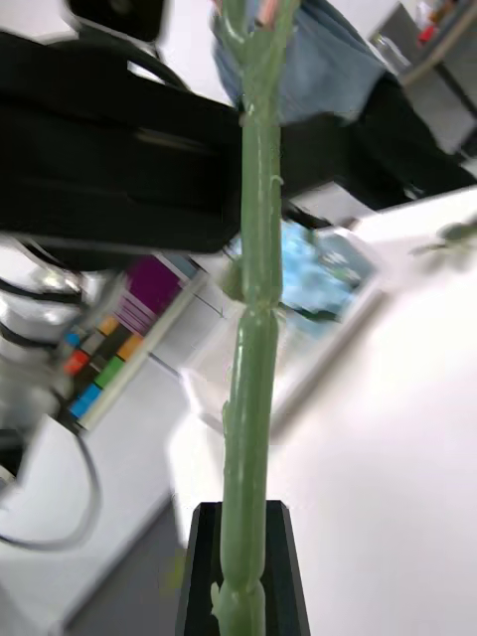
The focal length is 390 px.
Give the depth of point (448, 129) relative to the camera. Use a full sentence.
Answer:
Point (448, 129) sits 231.0 cm from the camera.
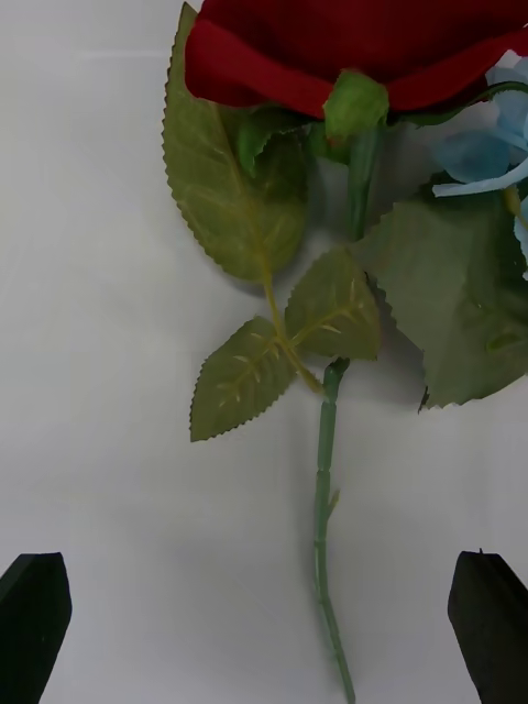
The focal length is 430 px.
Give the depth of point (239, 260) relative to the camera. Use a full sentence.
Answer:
Point (239, 260) sits 13.9 cm from the camera.
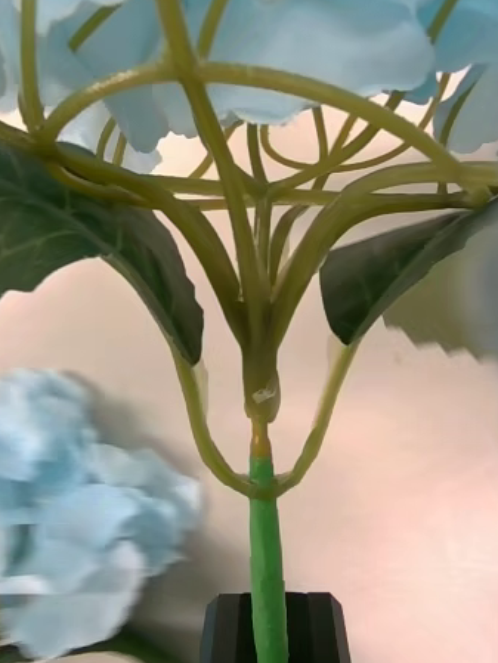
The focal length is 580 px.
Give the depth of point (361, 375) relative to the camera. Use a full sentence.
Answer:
Point (361, 375) sits 18.4 cm from the camera.
